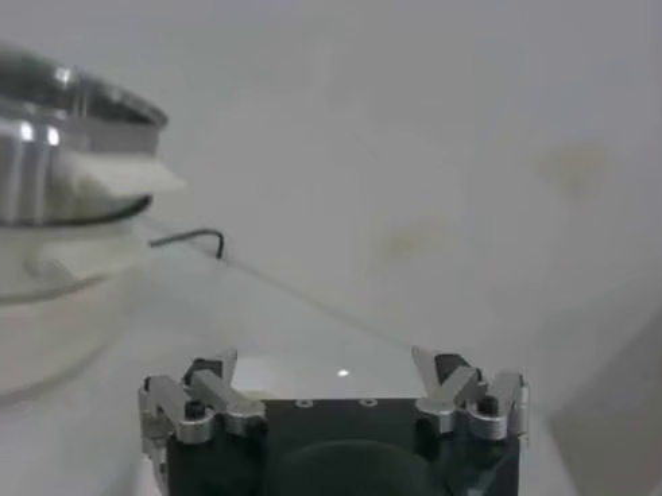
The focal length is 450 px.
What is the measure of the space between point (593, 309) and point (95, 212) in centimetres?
59.4

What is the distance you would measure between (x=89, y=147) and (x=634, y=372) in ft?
2.228

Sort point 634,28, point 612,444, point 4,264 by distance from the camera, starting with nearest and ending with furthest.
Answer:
point 4,264 < point 634,28 < point 612,444

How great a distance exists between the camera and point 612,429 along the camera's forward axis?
0.618m

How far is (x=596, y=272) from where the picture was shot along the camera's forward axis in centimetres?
58.3

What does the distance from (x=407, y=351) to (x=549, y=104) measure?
374 millimetres

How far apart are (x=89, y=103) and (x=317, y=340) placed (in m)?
0.379

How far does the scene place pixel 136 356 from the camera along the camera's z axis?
41.0 cm

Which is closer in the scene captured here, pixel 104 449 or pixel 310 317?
pixel 104 449

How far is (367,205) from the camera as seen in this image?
632mm

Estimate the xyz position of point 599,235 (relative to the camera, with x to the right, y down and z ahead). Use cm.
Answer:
(33.5, -1.6, 57.4)

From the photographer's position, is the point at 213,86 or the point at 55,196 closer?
the point at 55,196

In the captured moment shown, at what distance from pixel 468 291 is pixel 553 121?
9.39 inches

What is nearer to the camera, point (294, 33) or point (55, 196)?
point (55, 196)

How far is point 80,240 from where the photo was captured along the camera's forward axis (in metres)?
0.289

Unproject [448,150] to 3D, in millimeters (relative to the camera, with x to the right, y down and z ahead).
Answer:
(153, -128, 595)

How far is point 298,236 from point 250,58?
27.2cm

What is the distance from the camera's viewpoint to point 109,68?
71.0 cm

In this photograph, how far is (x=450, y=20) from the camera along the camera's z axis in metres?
0.567

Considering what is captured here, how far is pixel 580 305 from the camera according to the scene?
595 mm

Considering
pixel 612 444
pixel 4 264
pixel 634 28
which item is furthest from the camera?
pixel 612 444

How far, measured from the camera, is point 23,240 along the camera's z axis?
0.262 meters

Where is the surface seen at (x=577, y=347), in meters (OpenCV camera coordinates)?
(0.328, 0.133, 0.607)
